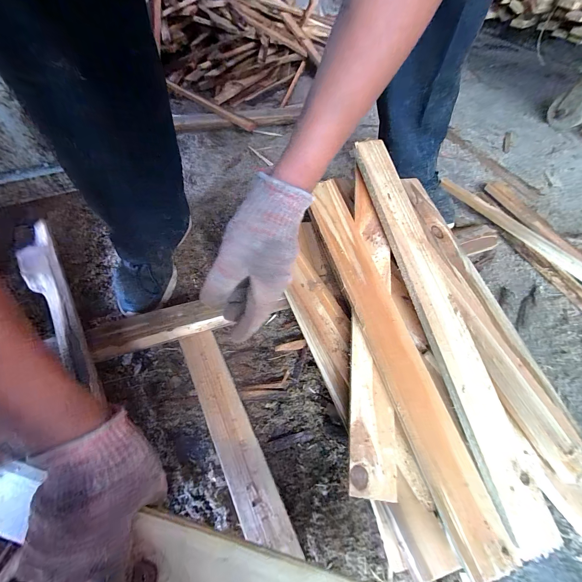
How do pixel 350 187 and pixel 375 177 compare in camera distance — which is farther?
pixel 350 187

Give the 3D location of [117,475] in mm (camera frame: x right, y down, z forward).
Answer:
(-151, 160, 228)

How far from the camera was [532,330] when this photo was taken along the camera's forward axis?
0.478 meters

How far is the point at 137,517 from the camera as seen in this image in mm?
250

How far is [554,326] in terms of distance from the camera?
0.482m

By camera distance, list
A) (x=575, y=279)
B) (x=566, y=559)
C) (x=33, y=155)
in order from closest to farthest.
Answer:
(x=566, y=559) → (x=33, y=155) → (x=575, y=279)

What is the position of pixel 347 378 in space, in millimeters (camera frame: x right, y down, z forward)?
(77, 119, 359)

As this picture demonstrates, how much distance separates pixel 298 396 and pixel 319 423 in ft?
0.154

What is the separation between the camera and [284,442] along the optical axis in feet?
1.206

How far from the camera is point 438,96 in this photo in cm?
48.4

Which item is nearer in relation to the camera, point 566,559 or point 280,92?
point 566,559

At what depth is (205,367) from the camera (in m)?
0.405

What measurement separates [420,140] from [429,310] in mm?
389

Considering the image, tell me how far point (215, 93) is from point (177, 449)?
1.059m

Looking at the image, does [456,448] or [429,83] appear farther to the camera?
[429,83]

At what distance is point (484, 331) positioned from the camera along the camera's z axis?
1.178ft

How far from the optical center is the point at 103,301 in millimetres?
493

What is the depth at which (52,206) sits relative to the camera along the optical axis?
62.8 centimetres

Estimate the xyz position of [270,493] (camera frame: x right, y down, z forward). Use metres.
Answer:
(-0.025, 0.250, 0.325)

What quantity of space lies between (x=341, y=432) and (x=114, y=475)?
0.892 ft

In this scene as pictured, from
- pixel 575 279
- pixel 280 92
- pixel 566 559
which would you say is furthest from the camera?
pixel 280 92

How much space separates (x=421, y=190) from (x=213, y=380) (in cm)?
52.6

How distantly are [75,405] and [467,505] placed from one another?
382 millimetres
